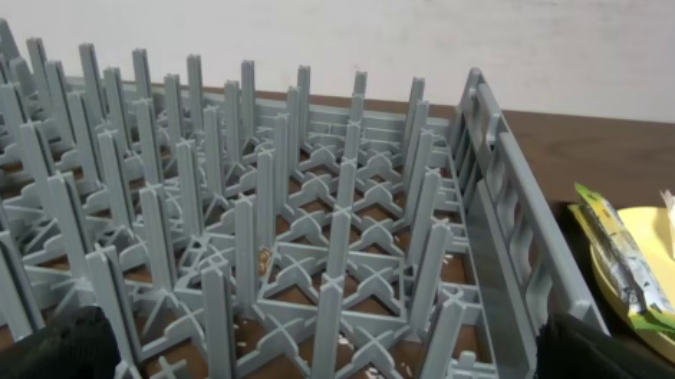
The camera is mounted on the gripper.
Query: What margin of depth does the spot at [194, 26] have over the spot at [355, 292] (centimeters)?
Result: ~24.3 cm
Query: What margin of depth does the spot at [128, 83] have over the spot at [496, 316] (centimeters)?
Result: ~20.8 cm
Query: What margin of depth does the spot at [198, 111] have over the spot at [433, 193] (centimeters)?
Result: ~14.0 cm
